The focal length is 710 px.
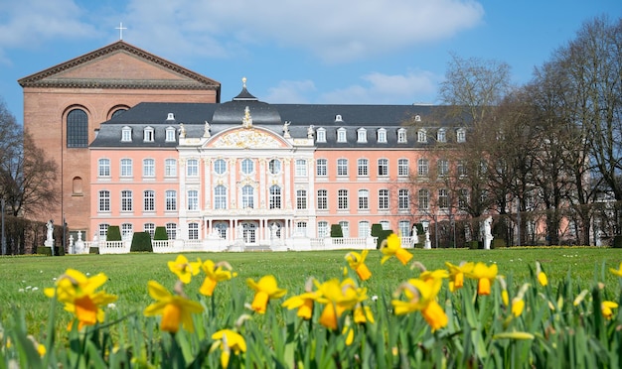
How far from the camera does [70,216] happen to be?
5038 centimetres

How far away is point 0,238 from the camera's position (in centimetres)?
3800

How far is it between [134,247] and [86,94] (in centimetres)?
1665

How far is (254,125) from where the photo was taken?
4775 cm

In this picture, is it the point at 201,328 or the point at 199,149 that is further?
the point at 199,149

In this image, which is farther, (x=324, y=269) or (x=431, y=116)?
(x=431, y=116)

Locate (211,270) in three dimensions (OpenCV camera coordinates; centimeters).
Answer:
(-32, 27, 225)

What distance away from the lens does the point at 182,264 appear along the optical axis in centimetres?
245

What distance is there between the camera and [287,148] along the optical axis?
47.7m

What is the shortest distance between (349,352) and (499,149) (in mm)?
34342

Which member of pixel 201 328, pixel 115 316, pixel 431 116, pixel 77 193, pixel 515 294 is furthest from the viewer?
pixel 77 193

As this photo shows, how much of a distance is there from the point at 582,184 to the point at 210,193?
23692mm

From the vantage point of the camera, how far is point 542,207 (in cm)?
3922

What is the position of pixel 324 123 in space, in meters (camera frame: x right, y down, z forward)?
(0.96, -4.35, 50.41)

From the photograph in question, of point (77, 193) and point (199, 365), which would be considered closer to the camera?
point (199, 365)

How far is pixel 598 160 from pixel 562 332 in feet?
99.6

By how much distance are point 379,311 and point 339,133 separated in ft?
155

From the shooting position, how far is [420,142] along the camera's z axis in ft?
162

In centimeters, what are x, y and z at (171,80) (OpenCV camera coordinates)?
(-1052, -782, 5331)

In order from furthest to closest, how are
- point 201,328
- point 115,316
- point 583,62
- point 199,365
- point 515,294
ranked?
point 583,62 → point 115,316 → point 515,294 → point 201,328 → point 199,365

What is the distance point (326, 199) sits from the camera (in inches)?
1937

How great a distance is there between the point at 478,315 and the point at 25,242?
44.3m

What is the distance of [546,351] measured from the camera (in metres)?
2.10
